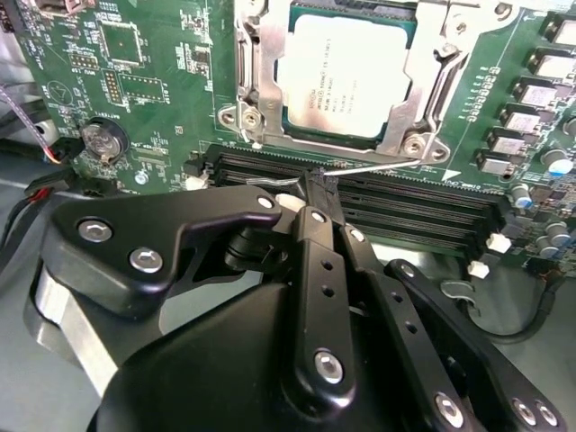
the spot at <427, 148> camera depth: 14.7 cm.
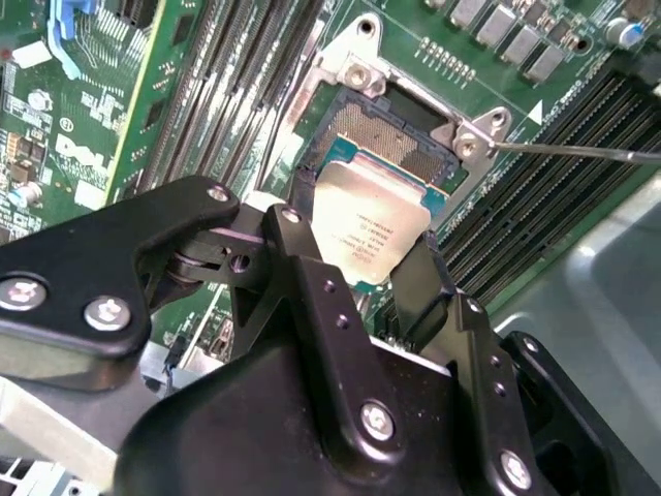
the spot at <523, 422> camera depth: 8.1 cm.
